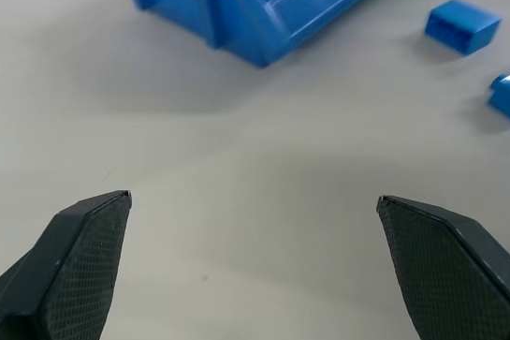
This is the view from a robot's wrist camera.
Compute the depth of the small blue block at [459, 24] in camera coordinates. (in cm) 20.6 cm
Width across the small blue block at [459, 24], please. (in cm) 3.7 cm
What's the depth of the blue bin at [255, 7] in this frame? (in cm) 19.0 cm
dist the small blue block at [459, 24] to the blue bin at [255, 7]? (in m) 0.118 m
